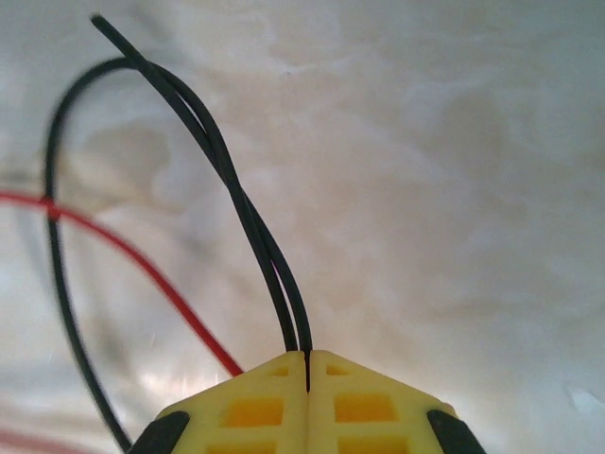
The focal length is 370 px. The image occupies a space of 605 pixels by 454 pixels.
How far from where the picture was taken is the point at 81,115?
4.27 inches

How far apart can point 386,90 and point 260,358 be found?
0.289ft

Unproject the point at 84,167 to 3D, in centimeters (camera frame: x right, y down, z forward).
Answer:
(-6.5, -1.9, 11.0)

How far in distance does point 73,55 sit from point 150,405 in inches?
4.25

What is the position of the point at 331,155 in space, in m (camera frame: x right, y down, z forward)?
(0.008, -0.022, 0.108)

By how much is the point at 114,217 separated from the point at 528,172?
0.404 ft

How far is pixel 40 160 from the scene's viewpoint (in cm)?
11.0

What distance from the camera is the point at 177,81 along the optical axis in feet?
0.35

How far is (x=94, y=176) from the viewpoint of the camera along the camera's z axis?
4.33 inches

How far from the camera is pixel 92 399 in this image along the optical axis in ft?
0.38

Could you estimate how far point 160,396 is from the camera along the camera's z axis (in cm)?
11.6

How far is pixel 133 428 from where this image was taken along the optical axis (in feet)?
0.39

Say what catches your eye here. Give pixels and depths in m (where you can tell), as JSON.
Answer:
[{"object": "pale marbled bench", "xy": [454, 189], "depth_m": 0.109}, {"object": "black cable", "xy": [237, 199]}, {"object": "red cable", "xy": [152, 270]}]

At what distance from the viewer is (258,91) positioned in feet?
0.35

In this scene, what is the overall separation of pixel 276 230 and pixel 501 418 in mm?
91
